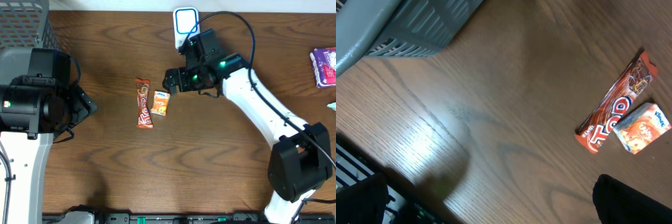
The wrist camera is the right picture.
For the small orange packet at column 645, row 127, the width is 5.3 cm.
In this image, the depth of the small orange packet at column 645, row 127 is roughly 33.3 cm.
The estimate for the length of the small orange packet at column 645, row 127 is 7.8 cm.
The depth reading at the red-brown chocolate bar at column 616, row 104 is 34.2 cm.
